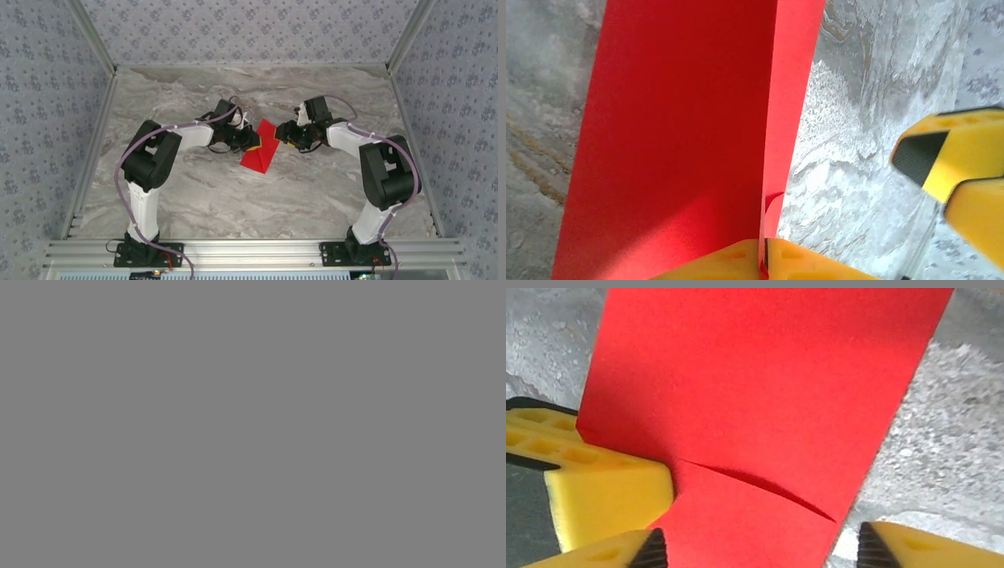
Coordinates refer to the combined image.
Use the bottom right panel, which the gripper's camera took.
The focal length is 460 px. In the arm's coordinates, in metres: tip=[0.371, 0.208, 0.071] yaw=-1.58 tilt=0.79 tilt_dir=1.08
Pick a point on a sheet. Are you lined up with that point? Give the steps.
Sheet: pixel (778, 314)
Where the gripper would land, going straight down: (887, 475)
Offset right in the picture ≈ -0.024 m
Offset up in the picture ≈ 0.048 m
Picture right, in the arm's axes = (cos(yaw), sin(yaw)) = (cos(-1.58), sin(-1.58)) = (-0.009, -1.000)
Picture up, in the arm's axes = (-sin(yaw), cos(yaw)) = (1.000, -0.009)
Move = offset right * picture right + offset up * picture up = -0.024 * (-0.009, -1.000) + 0.048 * (1.000, -0.009) = (0.048, 0.024) m
Goal = tip + move = (0.371, 0.208) + (0.048, 0.024) = (0.419, 0.232) m
Distance to move = sqrt(0.048^2 + 0.024^2) = 0.054 m
Lined up (within 0.02 m)? 0.054 >= 0.02, so no
